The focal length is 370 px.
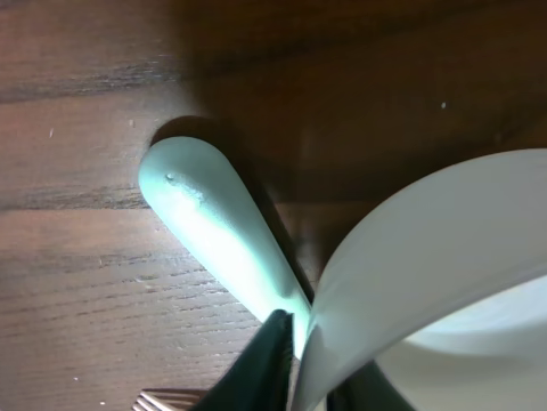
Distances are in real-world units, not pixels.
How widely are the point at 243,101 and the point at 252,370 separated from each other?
53 millimetres

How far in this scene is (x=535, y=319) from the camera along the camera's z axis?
0.380 feet

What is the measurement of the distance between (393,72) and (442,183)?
27 mm

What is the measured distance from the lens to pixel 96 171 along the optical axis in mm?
92

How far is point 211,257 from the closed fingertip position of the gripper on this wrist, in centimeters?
3.2

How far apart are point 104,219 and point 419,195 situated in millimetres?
79

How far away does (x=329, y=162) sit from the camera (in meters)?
0.088

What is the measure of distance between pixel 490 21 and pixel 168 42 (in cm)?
6.4

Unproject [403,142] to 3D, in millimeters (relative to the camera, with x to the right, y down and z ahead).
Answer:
(31, -15, 85)

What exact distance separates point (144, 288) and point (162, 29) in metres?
0.073

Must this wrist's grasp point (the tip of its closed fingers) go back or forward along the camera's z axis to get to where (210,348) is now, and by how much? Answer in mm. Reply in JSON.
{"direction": "forward", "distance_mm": 36}

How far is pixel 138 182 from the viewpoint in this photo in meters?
0.093

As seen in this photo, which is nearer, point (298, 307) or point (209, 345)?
point (298, 307)

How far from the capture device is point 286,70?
0.251ft

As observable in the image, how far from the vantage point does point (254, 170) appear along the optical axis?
0.296ft

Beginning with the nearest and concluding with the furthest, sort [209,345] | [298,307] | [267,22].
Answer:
[267,22], [298,307], [209,345]

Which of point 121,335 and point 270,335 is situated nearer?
point 270,335

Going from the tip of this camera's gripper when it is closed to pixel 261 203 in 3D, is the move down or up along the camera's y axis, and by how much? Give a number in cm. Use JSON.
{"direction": "up", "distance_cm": 3.5}

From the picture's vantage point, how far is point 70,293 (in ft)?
0.379

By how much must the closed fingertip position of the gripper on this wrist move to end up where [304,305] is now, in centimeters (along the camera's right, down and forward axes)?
(0.1, -0.5, 1.4)

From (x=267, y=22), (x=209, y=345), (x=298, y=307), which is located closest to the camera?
(x=267, y=22)

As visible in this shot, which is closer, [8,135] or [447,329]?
[8,135]

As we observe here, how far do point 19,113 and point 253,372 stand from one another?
0.239ft

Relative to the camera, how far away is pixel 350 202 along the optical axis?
94 millimetres

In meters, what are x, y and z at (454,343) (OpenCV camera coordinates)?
(0.063, 0.048, 0.124)

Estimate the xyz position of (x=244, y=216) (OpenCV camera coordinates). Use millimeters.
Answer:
(-7, 3, 91)

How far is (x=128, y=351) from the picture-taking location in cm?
13.2
